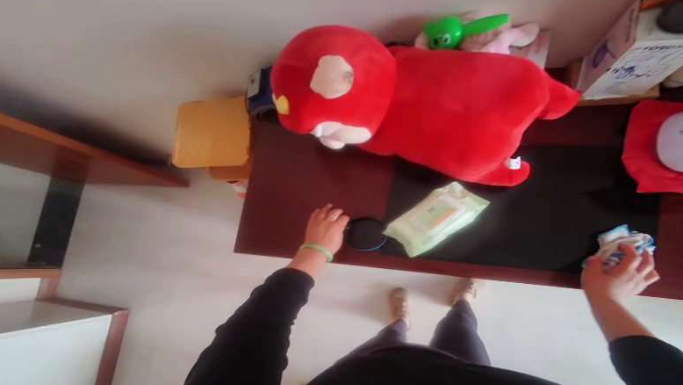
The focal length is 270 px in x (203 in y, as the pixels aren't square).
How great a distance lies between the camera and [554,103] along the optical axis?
1.627ft

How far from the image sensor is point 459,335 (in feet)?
1.967

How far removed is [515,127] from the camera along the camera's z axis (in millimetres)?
462

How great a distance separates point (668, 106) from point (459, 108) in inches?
18.91

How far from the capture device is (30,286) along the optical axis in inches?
59.59

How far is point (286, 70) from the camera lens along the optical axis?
1.586 ft

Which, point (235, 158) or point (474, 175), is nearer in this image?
point (474, 175)

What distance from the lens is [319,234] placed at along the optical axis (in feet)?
1.710

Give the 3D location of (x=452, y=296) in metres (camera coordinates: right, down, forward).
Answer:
(0.534, 0.650, 1.162)

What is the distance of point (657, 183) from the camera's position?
50.6 centimetres

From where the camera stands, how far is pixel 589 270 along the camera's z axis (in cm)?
45.3

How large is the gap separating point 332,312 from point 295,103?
108.7cm

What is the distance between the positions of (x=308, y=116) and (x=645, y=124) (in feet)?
2.153

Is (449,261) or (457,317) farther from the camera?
(457,317)

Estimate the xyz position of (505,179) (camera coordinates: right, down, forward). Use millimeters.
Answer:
(314, -31, 527)

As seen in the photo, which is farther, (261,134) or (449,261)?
(261,134)

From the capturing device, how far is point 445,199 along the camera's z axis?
52.6 centimetres

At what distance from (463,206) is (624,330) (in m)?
0.350

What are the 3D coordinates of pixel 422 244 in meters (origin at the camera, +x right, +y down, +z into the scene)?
(0.159, 0.133, 0.507)

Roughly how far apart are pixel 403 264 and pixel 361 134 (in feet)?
1.144

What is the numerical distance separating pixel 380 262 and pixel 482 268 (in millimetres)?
232
